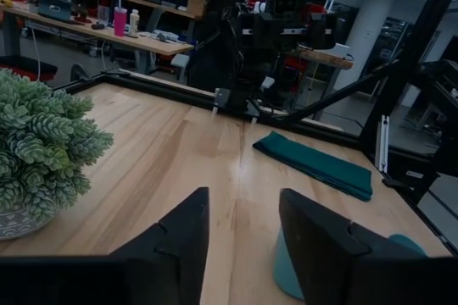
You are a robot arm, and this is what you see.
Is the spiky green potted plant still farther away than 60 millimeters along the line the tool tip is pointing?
yes
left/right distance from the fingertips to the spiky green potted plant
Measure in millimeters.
left by 156
